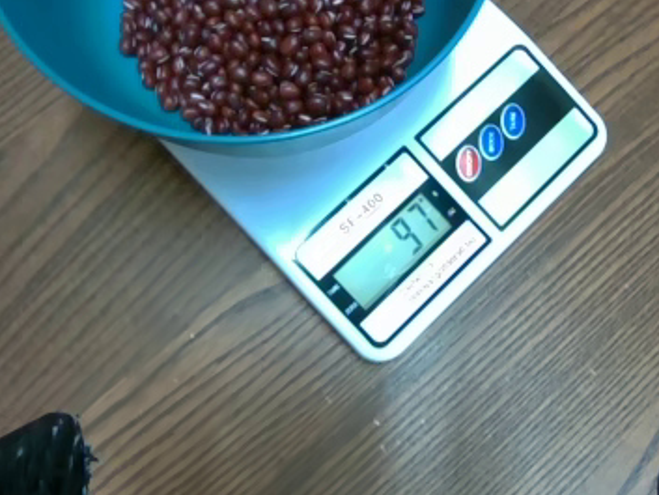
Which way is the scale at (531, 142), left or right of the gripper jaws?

right

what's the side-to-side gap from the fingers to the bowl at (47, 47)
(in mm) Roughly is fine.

105 mm to the left

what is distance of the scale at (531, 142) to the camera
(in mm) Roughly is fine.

roughly 270 mm

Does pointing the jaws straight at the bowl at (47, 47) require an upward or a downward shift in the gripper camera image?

up

